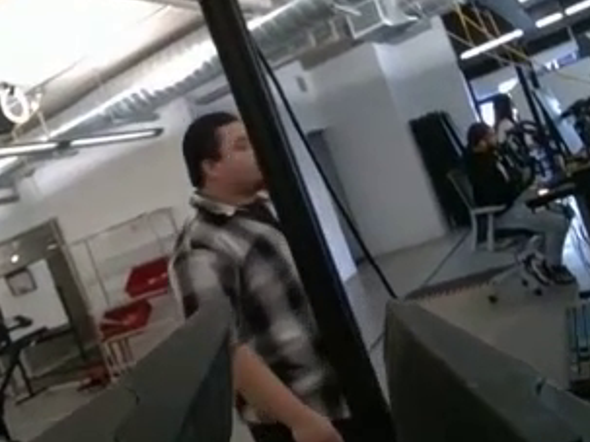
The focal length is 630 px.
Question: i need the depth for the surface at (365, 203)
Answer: 5.96 m, roughly.

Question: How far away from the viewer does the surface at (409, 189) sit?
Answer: About 5.88 m.

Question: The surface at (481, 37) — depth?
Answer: Approximately 5.52 m.

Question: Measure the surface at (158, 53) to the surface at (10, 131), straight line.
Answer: roughly 1.44 m

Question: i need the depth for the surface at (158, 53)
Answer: Maybe 5.27 m.

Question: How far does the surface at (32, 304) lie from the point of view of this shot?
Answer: Around 5.34 m.

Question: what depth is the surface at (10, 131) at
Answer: 5.24 m from the camera.

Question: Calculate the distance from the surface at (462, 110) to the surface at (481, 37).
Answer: Looks like 0.65 m.

